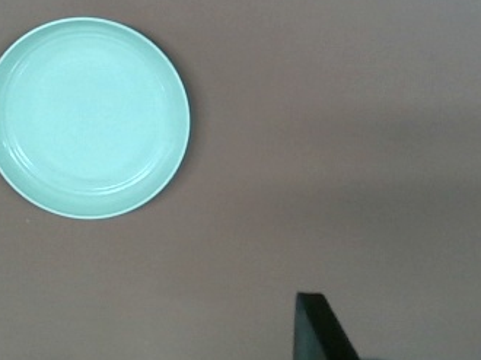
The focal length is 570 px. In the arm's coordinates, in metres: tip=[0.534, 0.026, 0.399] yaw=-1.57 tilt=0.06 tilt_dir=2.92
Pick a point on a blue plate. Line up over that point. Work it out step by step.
Blue plate: at (85, 101)
Going straight down, the gripper lands at: (161, 91)
Gap right in the picture ~ -0.075 m
Gap up in the picture ~ -0.009 m
Picture right, in the arm's axes = (cos(yaw), sin(yaw)) = (cos(-1.57), sin(-1.57)) = (0.001, -1.000)
Picture up, in the arm's axes = (-sin(yaw), cos(yaw)) = (1.000, 0.001)
Move = gap right * picture right + gap up * picture up = -0.075 * (0.001, -1.000) + (-0.009) * (1.000, 0.001) = (-0.009, 0.075) m
New position = tip + move = (0.534, 0.026) + (-0.009, 0.075) = (0.525, 0.101) m
Length of the move = sqrt((-0.009)**2 + 0.075**2) = 0.076 m
Already lined up (within 0.02 m)? 0.076 >= 0.02, so no
